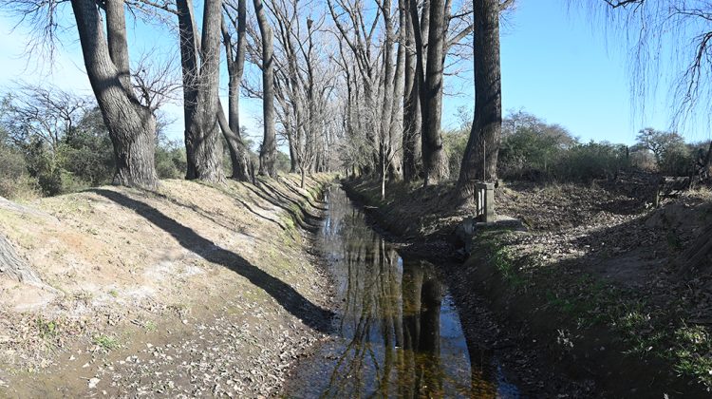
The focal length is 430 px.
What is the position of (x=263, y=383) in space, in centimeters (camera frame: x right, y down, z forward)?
(-116, 230, 544)

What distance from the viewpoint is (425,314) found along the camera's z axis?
27.1ft

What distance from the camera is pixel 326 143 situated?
7194cm

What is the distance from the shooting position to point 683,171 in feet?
42.9

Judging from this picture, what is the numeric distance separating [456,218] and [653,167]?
7383mm

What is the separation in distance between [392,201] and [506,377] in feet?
55.5

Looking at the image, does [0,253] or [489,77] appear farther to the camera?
[489,77]

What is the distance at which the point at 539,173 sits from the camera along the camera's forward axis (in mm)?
15750

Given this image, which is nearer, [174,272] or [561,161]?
[174,272]

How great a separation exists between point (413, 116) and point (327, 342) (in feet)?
55.1

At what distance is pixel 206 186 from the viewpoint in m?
14.3

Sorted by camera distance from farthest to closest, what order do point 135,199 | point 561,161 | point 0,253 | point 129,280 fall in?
1. point 561,161
2. point 135,199
3. point 129,280
4. point 0,253

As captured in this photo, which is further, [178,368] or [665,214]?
[665,214]

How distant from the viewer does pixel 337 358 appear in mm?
6371

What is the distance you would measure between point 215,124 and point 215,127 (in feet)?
0.43

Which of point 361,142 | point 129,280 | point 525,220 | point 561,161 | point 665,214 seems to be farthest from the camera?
point 361,142

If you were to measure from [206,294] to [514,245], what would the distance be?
21.0 ft

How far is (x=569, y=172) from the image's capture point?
15.1m

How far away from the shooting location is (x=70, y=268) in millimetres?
5871

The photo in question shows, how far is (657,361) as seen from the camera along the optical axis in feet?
14.4

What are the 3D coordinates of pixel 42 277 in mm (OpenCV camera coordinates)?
(-3896, 973, 5398)

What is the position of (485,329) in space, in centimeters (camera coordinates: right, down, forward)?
(220, 220, 738)

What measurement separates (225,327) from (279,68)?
3195 cm
